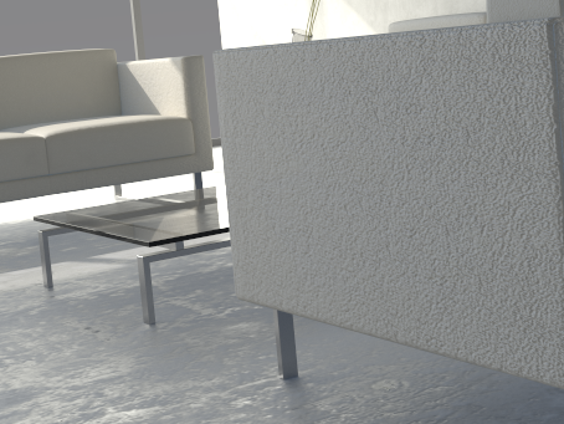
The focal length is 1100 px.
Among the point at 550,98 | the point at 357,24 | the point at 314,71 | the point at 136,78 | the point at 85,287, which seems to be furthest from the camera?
the point at 357,24

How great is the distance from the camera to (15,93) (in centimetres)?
437

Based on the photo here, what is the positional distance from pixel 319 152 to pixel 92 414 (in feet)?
2.05

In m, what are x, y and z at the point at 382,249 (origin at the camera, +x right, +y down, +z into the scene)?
(0.14, 0.05, 1.56)

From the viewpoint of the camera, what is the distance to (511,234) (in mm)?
1336

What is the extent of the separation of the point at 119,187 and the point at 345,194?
3319 millimetres

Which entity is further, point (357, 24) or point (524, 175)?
point (357, 24)

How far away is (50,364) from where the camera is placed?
2.25 metres

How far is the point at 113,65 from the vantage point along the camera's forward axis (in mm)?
4586

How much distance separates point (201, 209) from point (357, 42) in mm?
1400

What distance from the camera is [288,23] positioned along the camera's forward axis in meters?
5.32

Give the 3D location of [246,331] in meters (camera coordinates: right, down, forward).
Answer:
(-0.07, 0.25, 2.36)

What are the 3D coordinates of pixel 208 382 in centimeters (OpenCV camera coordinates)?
(-13, 31, 202)

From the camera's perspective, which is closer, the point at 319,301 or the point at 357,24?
the point at 319,301

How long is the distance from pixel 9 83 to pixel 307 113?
293 cm

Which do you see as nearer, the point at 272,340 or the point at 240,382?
the point at 240,382

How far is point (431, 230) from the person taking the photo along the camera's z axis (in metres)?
1.46

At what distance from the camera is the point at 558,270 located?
4.20 feet

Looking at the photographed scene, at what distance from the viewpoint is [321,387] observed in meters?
1.93

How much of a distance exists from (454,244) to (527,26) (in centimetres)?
31

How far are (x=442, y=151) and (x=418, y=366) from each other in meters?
0.68

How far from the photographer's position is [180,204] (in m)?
3.02

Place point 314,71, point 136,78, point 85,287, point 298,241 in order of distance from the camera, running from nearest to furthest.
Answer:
point 314,71, point 298,241, point 85,287, point 136,78
